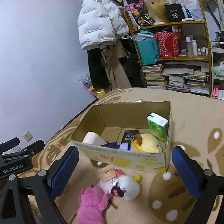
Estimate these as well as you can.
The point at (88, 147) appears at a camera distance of 28.2 centimeters.
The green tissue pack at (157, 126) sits 28.2 centimeters from the camera.
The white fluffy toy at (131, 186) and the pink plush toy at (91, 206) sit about 10.2 centimeters from each other.
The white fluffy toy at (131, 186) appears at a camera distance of 22.8 centimeters.
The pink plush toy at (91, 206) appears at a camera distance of 20.9 centimeters.
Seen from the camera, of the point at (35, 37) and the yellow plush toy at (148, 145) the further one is the point at (35, 37).
